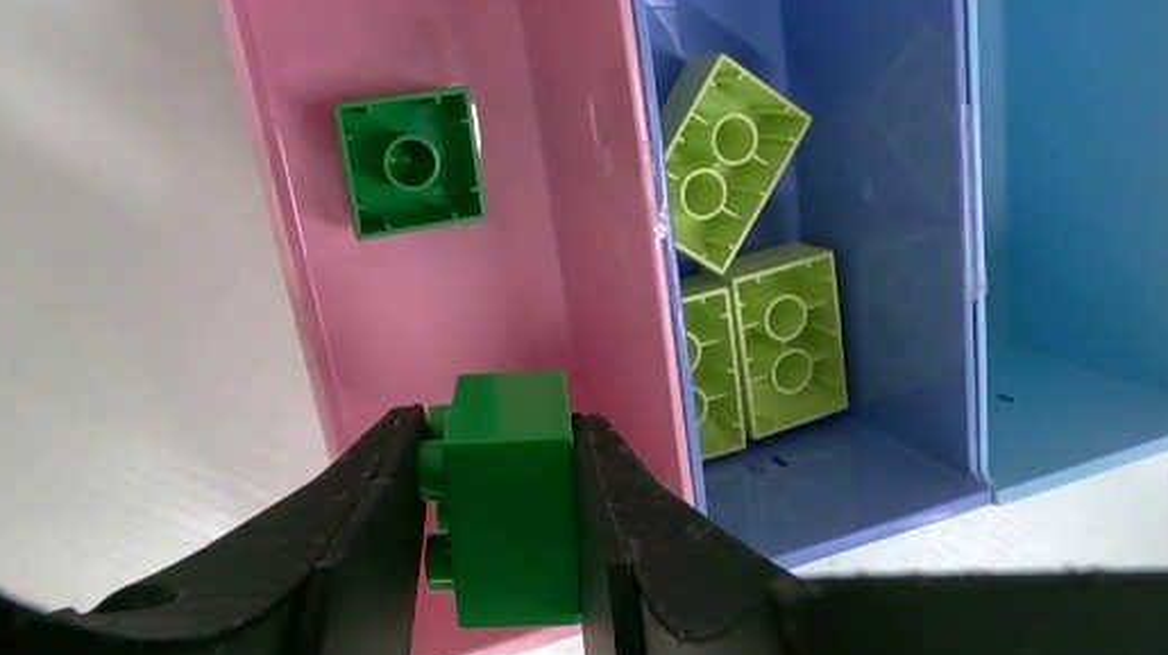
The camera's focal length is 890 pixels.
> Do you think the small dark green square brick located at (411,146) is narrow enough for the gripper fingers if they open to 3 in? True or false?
True.
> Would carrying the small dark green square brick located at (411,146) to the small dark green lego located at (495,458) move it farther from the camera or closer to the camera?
Closer.
